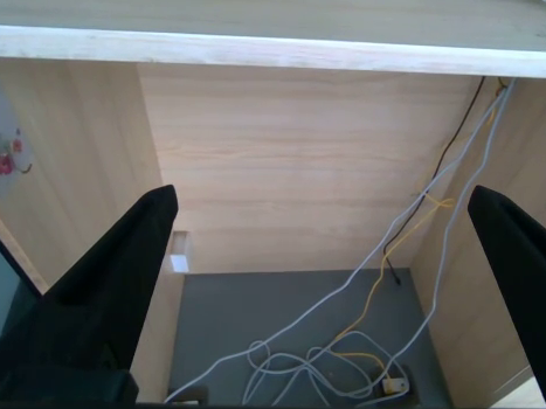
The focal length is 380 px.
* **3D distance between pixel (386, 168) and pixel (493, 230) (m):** 0.859
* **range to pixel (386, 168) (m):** 0.941
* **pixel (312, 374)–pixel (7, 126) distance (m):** 0.909
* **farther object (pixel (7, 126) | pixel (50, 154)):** pixel (50, 154)
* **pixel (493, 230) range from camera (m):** 0.114
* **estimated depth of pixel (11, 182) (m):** 0.350
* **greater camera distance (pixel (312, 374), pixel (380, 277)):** pixel (380, 277)
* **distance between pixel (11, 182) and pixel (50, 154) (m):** 0.079
